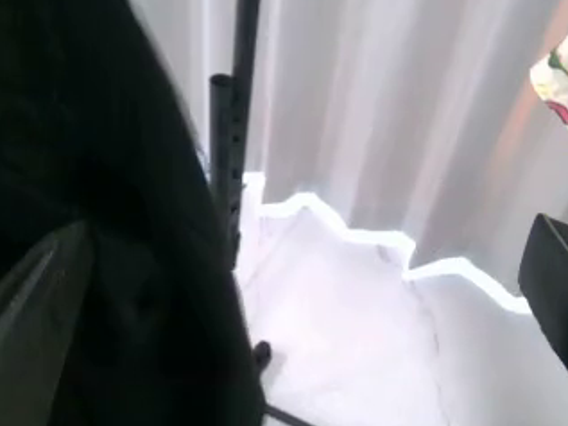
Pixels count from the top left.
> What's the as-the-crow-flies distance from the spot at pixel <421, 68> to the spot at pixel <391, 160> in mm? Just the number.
222
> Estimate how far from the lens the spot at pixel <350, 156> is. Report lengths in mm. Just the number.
1310
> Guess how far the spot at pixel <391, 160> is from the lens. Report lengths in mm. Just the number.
1267
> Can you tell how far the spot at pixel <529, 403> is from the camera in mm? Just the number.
1166
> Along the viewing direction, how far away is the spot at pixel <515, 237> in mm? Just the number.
1227
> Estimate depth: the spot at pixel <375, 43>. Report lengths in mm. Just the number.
1124
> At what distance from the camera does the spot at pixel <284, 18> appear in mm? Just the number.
1185
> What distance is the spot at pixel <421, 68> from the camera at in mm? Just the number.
1110
